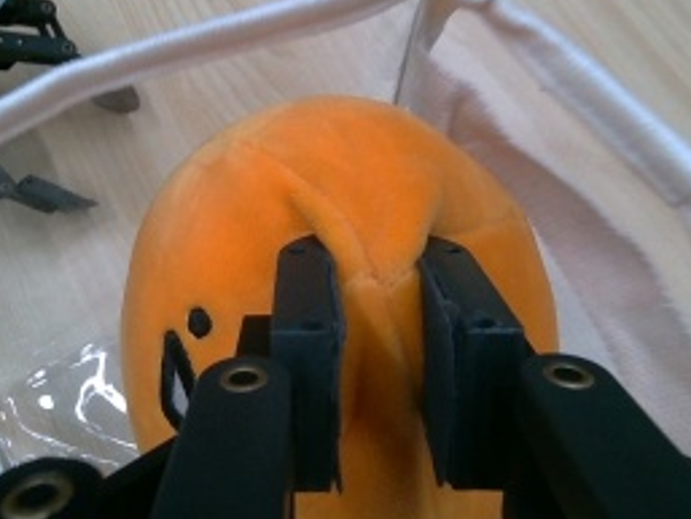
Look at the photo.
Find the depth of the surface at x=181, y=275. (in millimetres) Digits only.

124

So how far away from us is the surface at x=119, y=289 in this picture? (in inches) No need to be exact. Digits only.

13

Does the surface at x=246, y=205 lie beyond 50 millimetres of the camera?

Yes.

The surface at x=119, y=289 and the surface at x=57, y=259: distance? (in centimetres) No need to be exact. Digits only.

4

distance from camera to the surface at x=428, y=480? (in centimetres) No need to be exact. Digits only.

10

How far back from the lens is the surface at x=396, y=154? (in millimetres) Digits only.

122

